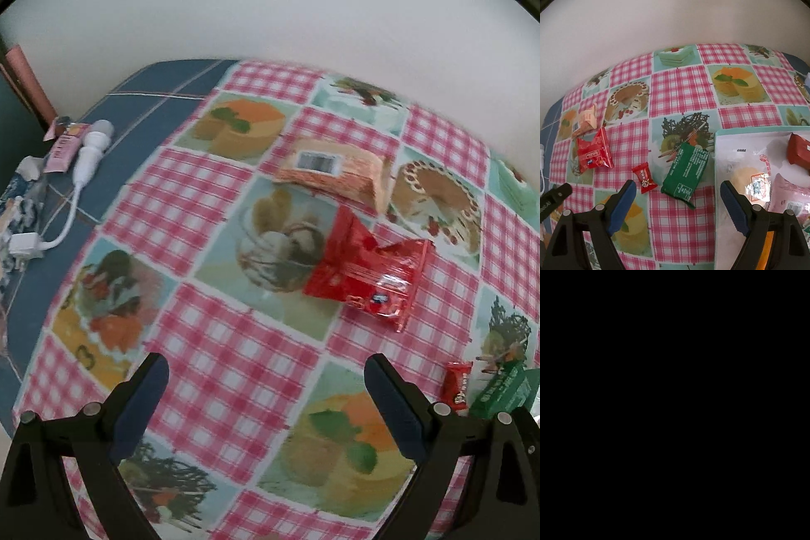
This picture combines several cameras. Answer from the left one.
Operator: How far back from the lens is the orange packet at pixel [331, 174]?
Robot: approximately 7.7 inches
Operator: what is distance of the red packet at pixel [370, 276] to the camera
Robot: approximately 6.1 inches
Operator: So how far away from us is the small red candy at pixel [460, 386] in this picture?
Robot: approximately 5.6 inches
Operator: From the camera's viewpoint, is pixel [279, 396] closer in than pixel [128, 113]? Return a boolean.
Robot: true
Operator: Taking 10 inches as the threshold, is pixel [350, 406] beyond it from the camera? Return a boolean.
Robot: false
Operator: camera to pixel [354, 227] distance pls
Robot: approximately 6.6 inches
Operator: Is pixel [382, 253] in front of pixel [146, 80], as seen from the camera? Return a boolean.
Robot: true
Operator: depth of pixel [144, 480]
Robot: approximately 5.4 inches
